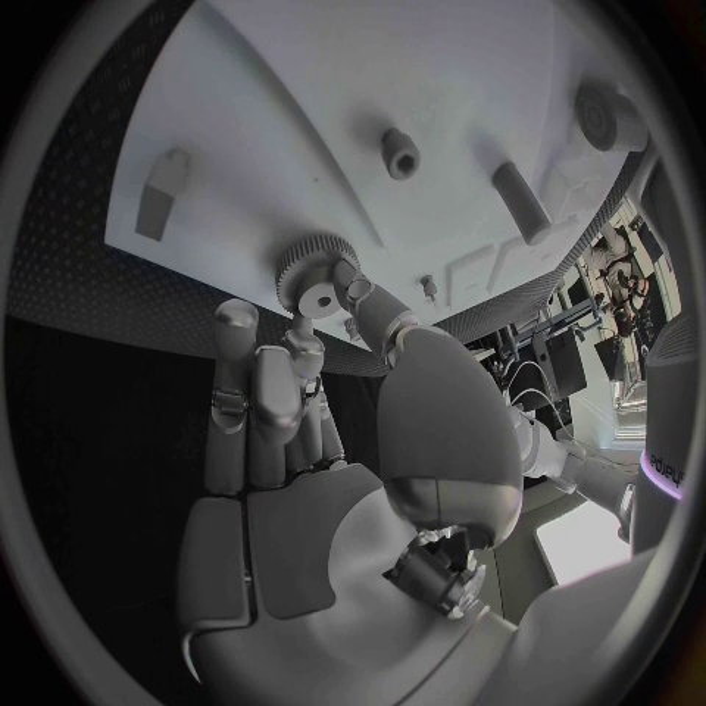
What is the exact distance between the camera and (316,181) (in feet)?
0.27

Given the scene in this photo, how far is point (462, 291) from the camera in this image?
0.22 metres

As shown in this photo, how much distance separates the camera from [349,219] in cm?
10.8

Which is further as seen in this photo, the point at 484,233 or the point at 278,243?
the point at 484,233

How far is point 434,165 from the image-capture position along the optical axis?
0.07 meters

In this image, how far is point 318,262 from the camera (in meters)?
0.12

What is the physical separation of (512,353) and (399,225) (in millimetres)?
1360

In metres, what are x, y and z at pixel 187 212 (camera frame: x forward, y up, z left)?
(0.070, 0.056, 0.080)

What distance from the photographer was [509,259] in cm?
16.8

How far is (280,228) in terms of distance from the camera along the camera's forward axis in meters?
0.10

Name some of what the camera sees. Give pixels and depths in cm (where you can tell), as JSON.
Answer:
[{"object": "short peg", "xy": [400, 152], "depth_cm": 5.2}, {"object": "board", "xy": [293, 105]}, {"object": "gear", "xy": [312, 272], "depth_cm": 12.0}]

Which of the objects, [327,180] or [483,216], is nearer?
[327,180]

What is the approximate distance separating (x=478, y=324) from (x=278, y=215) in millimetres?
527

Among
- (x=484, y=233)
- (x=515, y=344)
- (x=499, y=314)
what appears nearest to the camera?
(x=484, y=233)

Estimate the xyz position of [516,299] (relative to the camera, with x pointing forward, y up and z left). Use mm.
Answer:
(342, 95, -380)

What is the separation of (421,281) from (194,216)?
192 mm

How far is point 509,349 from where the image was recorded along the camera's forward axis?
40.73 inches

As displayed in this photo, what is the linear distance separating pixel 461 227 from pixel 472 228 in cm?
1.3
